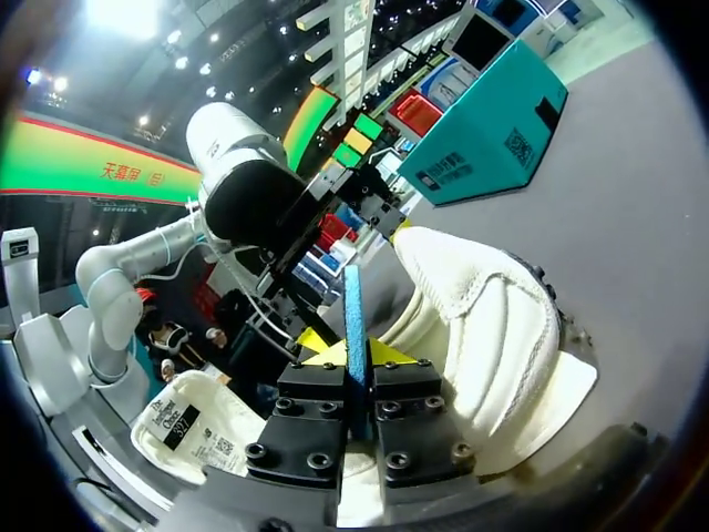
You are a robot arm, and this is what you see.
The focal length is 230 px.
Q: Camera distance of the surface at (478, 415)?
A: Around 2.4 inches.
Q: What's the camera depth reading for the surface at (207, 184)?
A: Around 5.2 inches.
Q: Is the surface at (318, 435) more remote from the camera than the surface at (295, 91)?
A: No.
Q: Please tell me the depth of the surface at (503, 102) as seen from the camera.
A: Around 8.8 inches.
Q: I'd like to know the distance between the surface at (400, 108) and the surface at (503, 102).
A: Around 291.7 inches.
